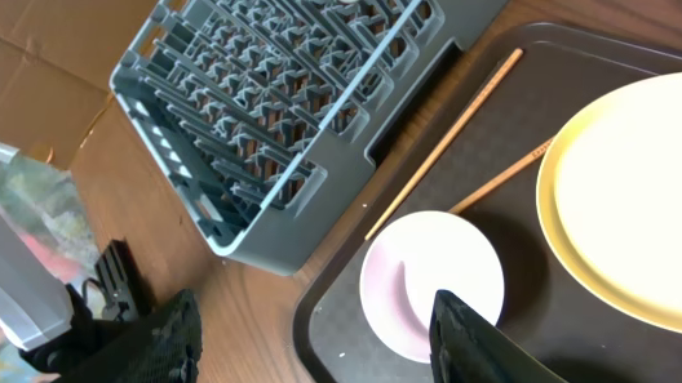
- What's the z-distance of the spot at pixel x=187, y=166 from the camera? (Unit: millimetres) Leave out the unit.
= 537
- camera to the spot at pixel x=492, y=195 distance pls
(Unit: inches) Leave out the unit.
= 15.3
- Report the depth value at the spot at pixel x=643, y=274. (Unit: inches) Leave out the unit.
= 12.3
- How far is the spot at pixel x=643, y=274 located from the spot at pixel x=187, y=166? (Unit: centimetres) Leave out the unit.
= 48.0
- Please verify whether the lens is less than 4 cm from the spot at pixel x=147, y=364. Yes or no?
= No.
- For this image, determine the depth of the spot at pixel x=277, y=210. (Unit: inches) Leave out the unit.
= 16.2
